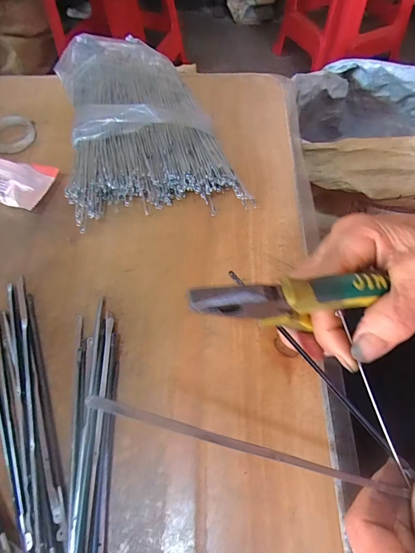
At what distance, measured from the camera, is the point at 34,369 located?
24.6 centimetres

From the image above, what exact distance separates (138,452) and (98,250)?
167mm

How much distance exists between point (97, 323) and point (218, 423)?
0.117 metres

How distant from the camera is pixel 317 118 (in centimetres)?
68.6

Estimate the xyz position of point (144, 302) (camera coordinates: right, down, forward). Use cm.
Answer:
(-5.0, 2.1, 27.1)

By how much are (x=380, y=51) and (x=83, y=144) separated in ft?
5.029

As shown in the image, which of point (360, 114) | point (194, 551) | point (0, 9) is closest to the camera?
point (194, 551)

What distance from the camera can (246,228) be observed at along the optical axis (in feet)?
0.986

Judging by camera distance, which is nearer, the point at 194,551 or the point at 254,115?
the point at 194,551

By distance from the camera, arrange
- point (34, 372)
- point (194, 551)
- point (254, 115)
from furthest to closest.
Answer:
point (254, 115), point (34, 372), point (194, 551)

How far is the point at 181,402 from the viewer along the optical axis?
0.231m

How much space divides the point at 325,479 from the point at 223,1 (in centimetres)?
202.3

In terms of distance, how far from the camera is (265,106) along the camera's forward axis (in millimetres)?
386

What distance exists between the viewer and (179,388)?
9.31 inches

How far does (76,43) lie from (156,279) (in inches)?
11.00

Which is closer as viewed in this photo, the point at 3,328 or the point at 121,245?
the point at 3,328

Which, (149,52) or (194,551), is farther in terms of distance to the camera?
(149,52)

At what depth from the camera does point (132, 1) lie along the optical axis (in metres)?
1.130

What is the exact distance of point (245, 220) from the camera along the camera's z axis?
0.999 ft

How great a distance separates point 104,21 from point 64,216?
1236 mm

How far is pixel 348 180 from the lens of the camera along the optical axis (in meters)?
0.423

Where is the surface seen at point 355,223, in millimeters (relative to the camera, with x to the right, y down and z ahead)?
(83, -30, 186)

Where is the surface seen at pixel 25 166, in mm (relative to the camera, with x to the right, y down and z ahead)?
(-167, -100, 316)
